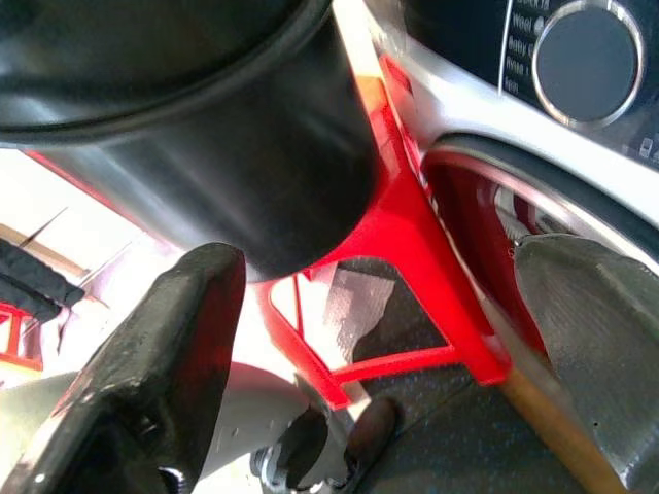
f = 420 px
The range offset of pixel (443, 445) beyond pixel (208, 72) is 45.9cm.
The distance between the lens and pixel (505, 25) is 22.0cm.
Pixel (131, 47) and pixel (109, 138) are 4.8cm apart.
Between pixel (620, 462) and pixel (131, 47), the nearer to the camera turns out to be pixel (620, 462).
Measured from the camera, pixel (109, 138) is 21.4cm away.
